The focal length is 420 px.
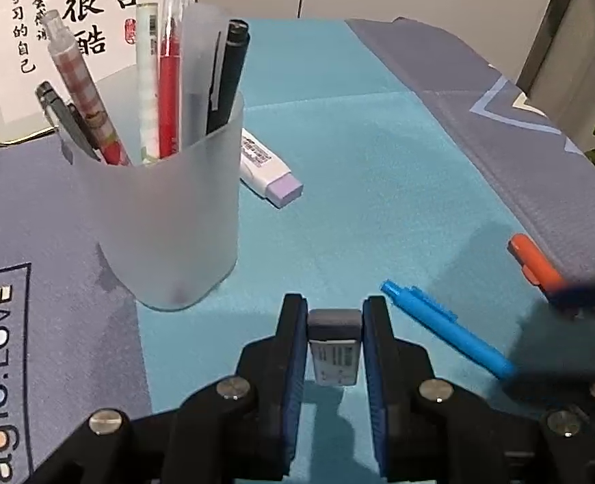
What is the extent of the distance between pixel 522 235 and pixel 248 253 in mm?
174

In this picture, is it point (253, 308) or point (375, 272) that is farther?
point (375, 272)

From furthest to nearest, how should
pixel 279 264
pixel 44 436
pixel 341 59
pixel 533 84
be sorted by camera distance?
pixel 533 84 → pixel 341 59 → pixel 279 264 → pixel 44 436

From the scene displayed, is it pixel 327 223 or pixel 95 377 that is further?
pixel 327 223

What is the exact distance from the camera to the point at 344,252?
0.237m

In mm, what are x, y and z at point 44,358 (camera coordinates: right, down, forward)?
(-124, 59, 172)

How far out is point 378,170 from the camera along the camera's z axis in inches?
11.18

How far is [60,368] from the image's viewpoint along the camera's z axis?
6.73 inches

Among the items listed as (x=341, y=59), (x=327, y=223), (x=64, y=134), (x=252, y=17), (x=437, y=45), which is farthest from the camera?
(x=252, y=17)

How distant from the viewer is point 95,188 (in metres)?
0.141

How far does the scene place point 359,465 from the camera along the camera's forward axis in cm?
16.1

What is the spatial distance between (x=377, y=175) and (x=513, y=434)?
9.07 inches

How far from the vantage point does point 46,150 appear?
26.0 centimetres

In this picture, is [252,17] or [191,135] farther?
[252,17]

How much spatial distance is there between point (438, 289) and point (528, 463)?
0.166 metres

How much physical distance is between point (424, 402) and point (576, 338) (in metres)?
0.194

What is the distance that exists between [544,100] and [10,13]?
1.043 meters

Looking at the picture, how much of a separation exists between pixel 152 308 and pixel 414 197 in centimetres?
17.8

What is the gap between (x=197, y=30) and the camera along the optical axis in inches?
3.93

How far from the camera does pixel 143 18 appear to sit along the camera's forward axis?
0.502ft

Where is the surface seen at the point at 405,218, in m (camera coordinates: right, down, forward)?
(0.068, -0.015, 0.259)

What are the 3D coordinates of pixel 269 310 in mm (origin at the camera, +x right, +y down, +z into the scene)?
(-14, 34, 208)

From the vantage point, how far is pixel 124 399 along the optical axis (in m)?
0.168
